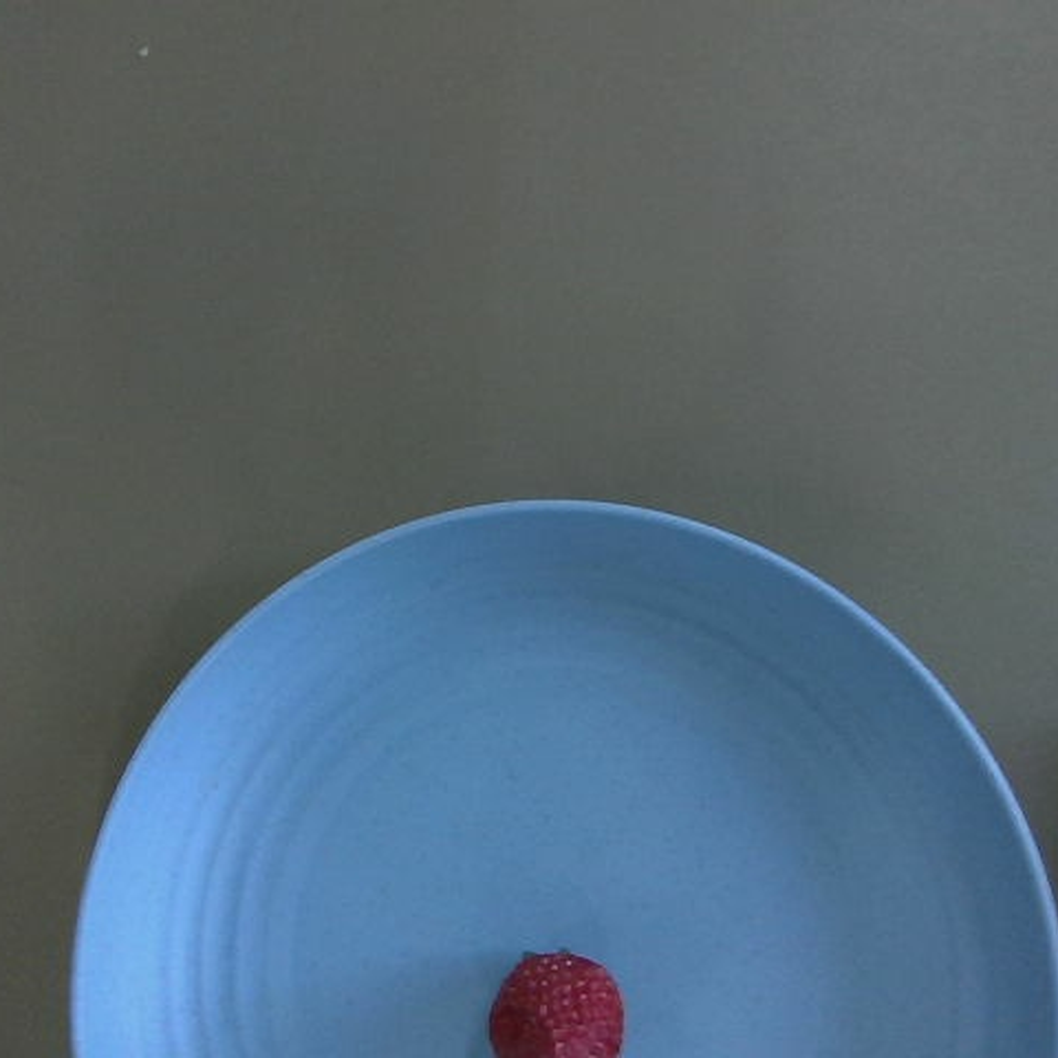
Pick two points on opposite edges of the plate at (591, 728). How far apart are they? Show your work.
Physical size ≈ 20.2 cm
Edge pixels: (124, 779), (1001, 779)
Size in pixels = 1001 - 124 = 877 px
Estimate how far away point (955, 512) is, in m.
0.263
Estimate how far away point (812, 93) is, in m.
0.282
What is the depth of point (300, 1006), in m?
0.259
